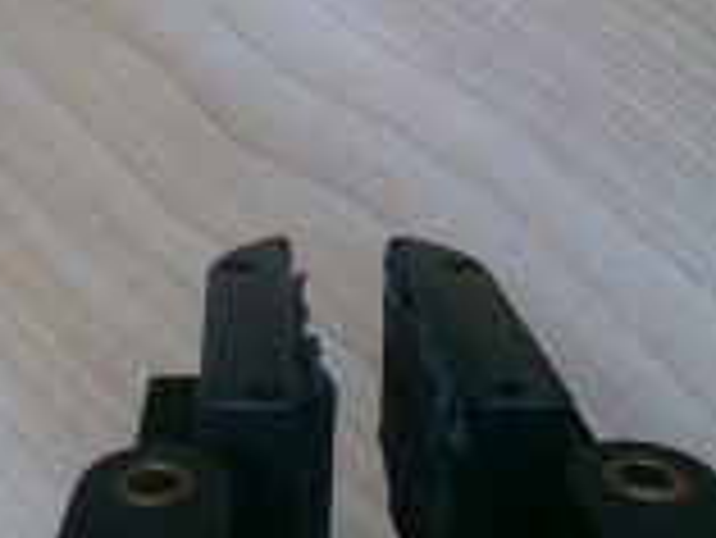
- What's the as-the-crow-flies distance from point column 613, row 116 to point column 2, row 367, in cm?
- 10.5 centimetres.
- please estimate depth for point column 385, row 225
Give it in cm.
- 15.7 centimetres.
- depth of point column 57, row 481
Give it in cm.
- 14.5 centimetres.
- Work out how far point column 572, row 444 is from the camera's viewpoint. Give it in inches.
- 3.0 inches.
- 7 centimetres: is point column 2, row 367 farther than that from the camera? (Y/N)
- Y.
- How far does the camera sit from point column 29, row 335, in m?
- 0.151 metres.
